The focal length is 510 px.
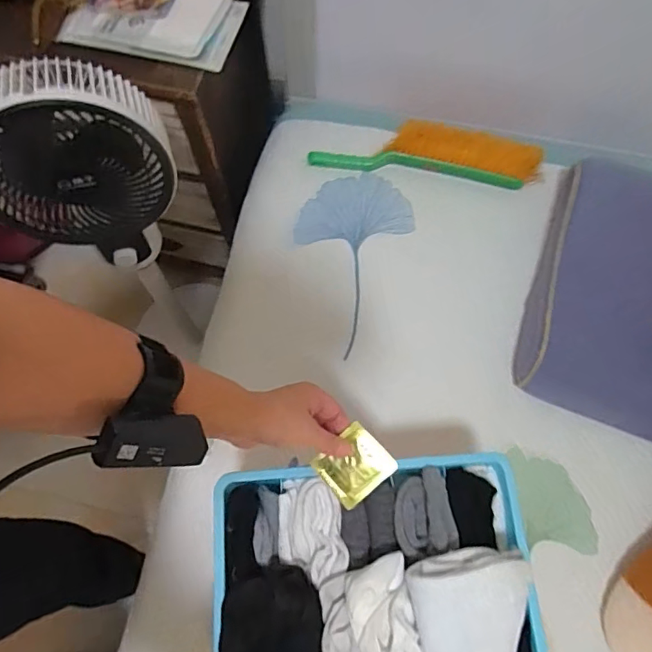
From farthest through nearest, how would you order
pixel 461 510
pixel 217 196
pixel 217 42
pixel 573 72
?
pixel 573 72 → pixel 217 196 → pixel 217 42 → pixel 461 510

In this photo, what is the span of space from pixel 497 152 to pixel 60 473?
3.491 feet

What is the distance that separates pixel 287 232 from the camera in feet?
2.66

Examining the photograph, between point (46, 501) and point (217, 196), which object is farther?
point (46, 501)

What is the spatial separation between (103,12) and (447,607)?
2.621 feet

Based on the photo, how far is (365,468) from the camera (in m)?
0.50

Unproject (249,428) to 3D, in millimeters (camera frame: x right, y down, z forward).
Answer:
(-68, 91, 455)

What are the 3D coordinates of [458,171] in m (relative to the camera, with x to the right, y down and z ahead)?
(0.207, -0.243, 0.806)

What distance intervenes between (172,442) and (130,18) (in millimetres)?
593

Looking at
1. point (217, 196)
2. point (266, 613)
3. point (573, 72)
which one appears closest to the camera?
point (266, 613)

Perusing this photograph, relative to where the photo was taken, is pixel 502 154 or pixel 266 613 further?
pixel 502 154

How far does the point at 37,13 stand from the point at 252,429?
63.2 cm

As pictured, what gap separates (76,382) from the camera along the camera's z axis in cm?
32.2

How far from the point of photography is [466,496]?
0.54 metres

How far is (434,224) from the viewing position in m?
0.80

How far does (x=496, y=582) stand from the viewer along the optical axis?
454mm

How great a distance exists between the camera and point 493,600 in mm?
453

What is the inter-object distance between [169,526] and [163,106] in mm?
581

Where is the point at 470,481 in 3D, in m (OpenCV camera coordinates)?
(0.153, 0.165, 0.544)

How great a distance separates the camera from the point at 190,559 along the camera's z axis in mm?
702

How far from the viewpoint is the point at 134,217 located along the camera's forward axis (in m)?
0.66

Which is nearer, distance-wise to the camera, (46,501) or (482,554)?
(482,554)

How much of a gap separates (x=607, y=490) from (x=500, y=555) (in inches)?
12.59
